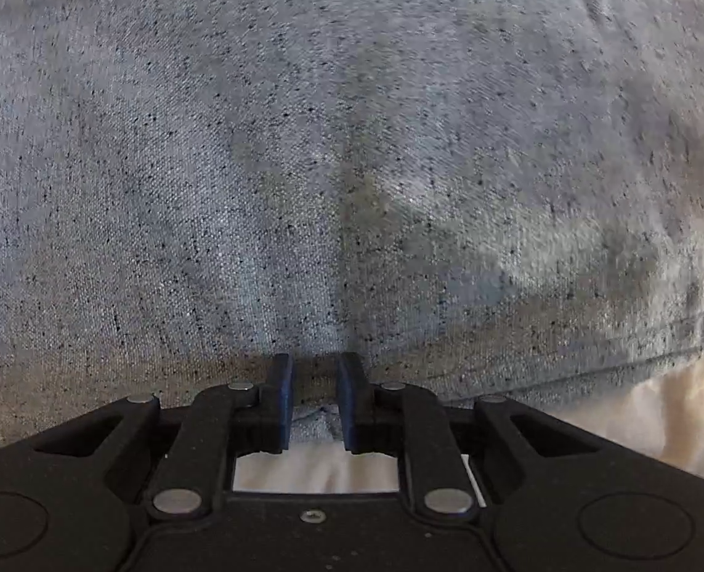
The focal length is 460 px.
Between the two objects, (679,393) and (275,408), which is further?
(679,393)

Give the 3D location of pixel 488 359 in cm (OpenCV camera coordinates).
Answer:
(4.1, 2.2, 13.5)

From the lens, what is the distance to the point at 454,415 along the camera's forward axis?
95 millimetres

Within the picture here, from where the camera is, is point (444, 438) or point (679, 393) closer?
point (444, 438)

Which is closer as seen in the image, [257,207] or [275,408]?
[275,408]

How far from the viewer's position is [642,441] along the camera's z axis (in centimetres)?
14.1

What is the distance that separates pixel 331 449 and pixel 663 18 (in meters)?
0.227

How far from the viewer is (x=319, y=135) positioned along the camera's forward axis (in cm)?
13.7

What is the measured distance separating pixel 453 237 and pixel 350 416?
0.208 ft

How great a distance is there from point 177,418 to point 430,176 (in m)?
0.097

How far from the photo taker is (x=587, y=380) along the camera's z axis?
0.448 feet

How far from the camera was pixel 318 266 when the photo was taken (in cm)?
13.7

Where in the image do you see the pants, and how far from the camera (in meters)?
[248,134], 0.137 meters

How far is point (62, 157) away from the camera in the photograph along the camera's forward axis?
13.6 cm

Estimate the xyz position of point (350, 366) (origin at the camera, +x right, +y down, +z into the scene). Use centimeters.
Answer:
(0.0, 2.1, 12.2)

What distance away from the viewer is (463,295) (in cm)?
13.6

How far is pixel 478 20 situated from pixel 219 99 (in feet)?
0.301

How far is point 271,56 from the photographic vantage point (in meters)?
0.136
